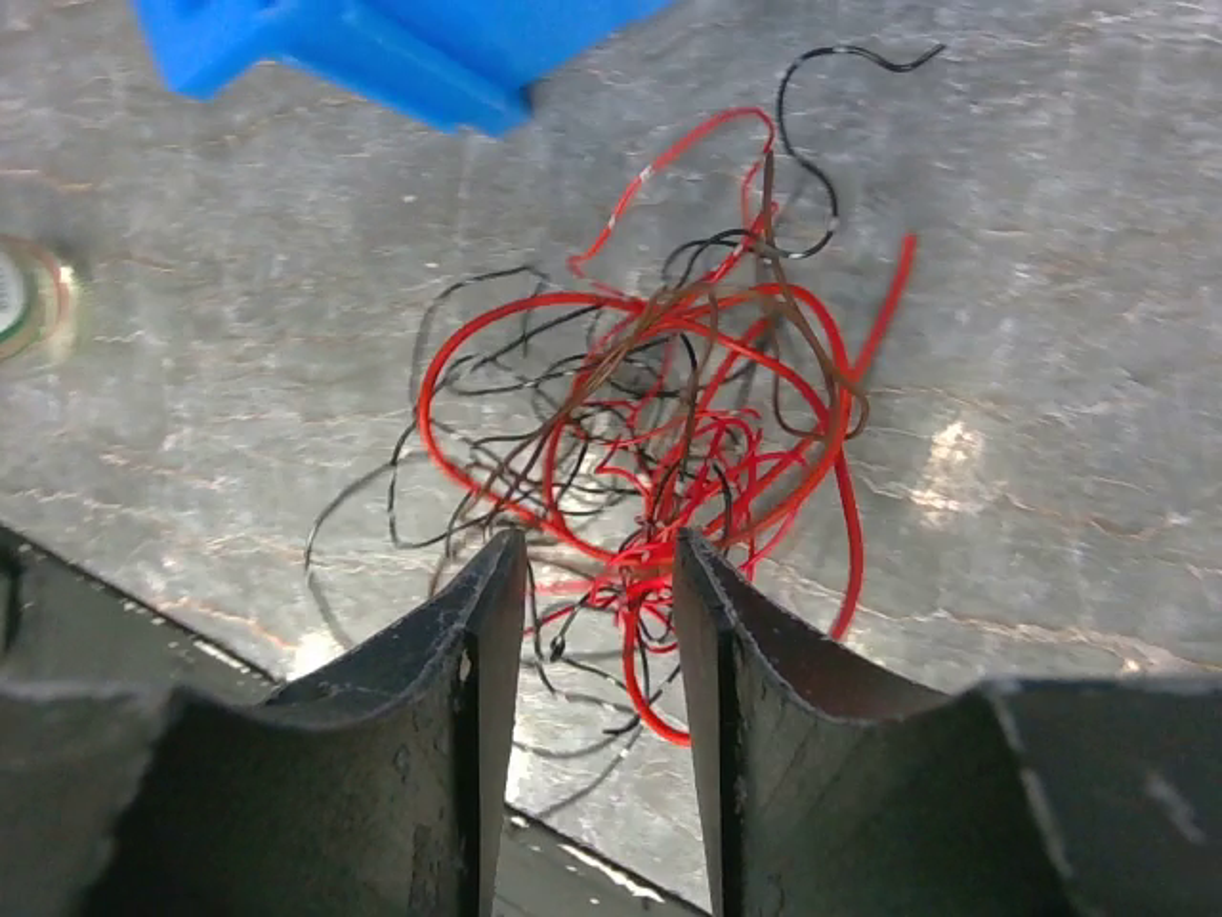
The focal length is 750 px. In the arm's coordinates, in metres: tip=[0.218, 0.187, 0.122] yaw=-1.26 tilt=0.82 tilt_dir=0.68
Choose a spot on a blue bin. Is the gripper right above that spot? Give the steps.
Blue bin: at (451, 62)
Going straight down, the gripper lands at: (713, 476)
Error right in the picture ~ -0.060 m
Error up in the picture ~ 0.119 m
Picture right, in the arm's axes = (cos(yaw), sin(yaw)) = (cos(-1.26), sin(-1.26)) = (0.306, -0.952)
Picture up, in the arm's axes = (-sin(yaw), cos(yaw)) = (0.952, 0.306)
Move = error right * picture right + error up * picture up = -0.060 * (0.306, -0.952) + 0.119 * (0.952, 0.306) = (0.095, 0.094) m
Goal = tip + move = (0.218, 0.187) + (0.095, 0.094) = (0.313, 0.281) m
Distance to move = sqrt(0.095**2 + 0.094**2) = 0.134 m
Lined up (within 0.02 m)? 0.134 >= 0.02, so no
